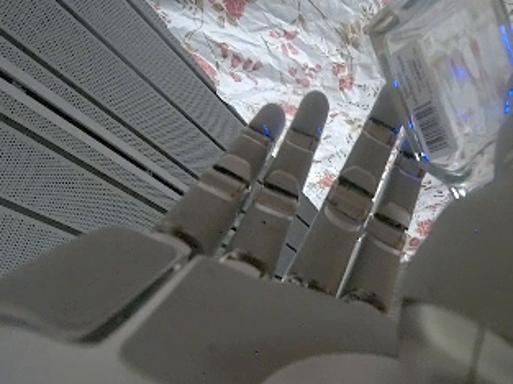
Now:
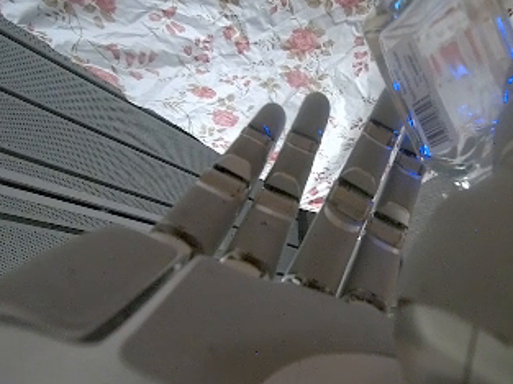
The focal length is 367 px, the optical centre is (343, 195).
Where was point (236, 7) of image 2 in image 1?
[354, 50]
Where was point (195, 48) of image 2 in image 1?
[300, 72]
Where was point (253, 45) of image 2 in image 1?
[356, 86]
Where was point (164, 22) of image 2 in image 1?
[282, 41]
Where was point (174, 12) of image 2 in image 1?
[295, 36]
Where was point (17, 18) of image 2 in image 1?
out of view
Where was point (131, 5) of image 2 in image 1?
[258, 18]
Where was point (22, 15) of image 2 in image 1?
out of view
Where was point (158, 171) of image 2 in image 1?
[207, 150]
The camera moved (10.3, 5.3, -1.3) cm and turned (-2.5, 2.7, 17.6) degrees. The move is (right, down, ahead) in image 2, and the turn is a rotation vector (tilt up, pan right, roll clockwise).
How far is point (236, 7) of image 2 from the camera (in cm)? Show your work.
Match in image 1: (354, 50)
Lens distortion: small, but non-square pixels can throw off triangulation
Depth ≈ 64.8 cm
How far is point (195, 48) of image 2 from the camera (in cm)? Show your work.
Match in image 1: (300, 72)
Lens distortion: small, but non-square pixels can throw off triangulation
Depth ≈ 70.5 cm
